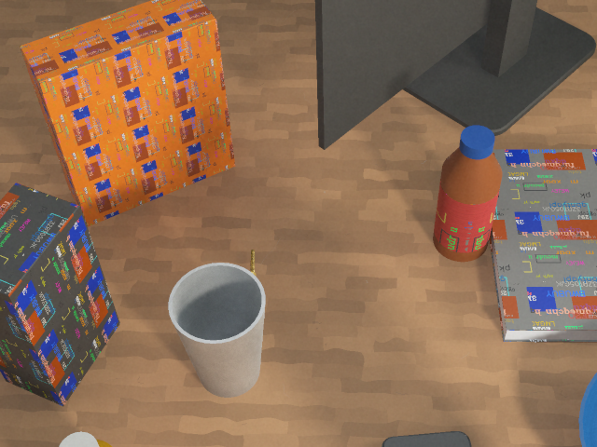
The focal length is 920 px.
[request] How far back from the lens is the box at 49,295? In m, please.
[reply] 0.742 m.
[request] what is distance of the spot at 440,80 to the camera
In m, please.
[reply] 1.062 m.
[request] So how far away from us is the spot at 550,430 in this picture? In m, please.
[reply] 0.795 m.
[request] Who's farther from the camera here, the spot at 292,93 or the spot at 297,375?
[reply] The spot at 292,93.
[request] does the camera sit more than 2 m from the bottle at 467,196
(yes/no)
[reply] No.
